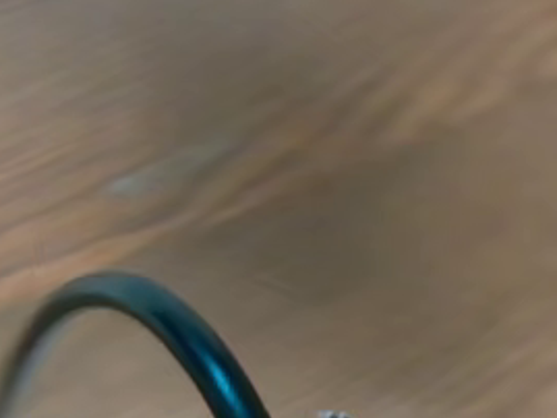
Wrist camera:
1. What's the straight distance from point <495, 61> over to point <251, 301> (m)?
0.215 meters
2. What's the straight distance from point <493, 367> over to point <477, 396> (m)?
0.018 meters
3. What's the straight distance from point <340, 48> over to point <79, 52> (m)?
0.163 meters
